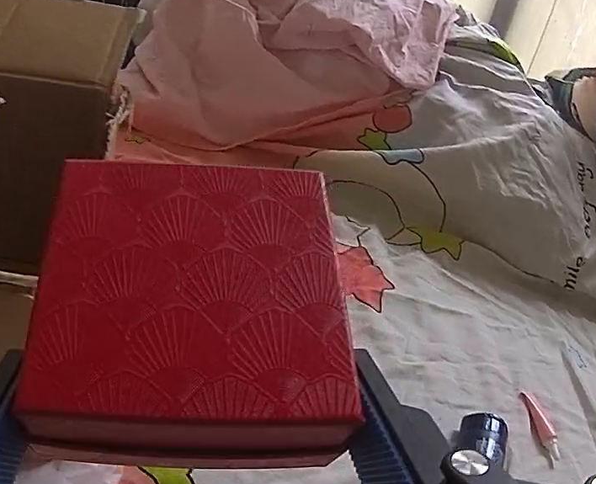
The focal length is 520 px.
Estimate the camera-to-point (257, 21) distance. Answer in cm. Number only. 54.3
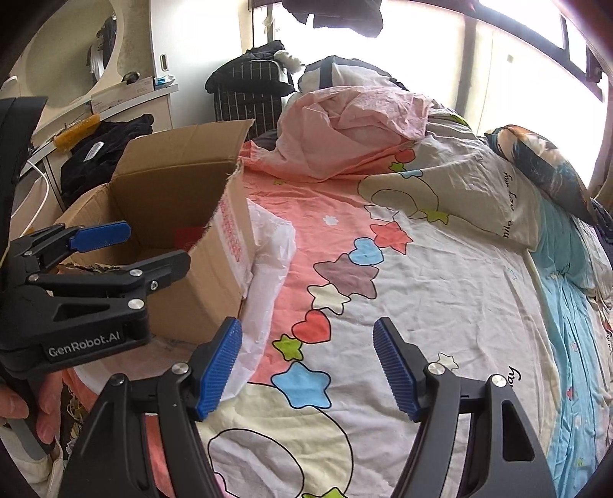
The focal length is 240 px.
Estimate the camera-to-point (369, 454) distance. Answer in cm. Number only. 17.6
